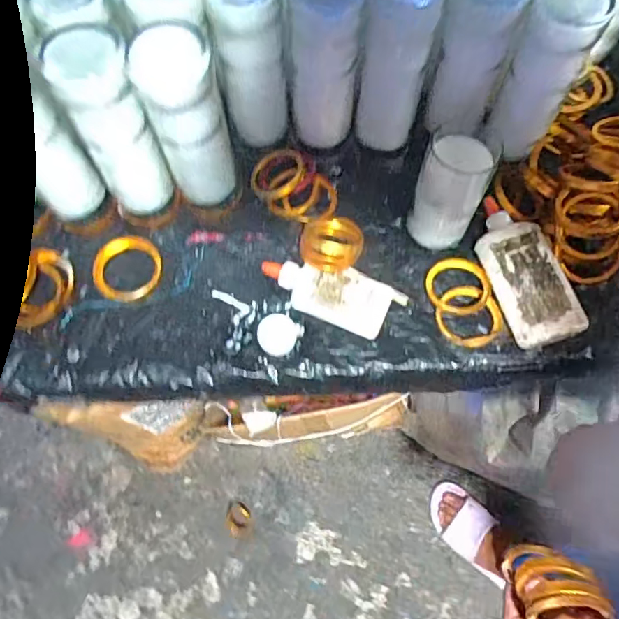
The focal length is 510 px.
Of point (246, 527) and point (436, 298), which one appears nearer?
point (436, 298)

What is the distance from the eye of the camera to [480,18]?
452mm

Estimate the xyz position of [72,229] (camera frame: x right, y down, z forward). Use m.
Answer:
(-0.269, -0.091, 0.584)

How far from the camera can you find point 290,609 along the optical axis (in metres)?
1.048

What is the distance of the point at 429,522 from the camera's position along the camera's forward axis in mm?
1093

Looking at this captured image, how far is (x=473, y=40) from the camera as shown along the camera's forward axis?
1.568ft

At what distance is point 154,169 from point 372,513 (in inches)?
34.48

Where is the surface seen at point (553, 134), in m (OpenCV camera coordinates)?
(0.279, -0.200, 0.588)

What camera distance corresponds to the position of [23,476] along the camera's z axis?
1133 millimetres

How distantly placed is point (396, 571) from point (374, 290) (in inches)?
30.80

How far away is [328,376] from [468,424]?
545 millimetres

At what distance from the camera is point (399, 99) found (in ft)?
1.828

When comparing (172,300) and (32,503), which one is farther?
(32,503)

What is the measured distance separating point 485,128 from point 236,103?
29.8 centimetres

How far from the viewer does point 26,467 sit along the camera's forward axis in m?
1.137

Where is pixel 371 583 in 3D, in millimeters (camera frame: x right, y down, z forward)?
(128, 567, 1067)

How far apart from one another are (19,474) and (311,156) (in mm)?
990

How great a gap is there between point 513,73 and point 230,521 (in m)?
0.977

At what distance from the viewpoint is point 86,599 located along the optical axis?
1058 mm

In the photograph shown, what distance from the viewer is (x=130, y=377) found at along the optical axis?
1.715 feet

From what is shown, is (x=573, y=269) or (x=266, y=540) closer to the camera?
(x=573, y=269)
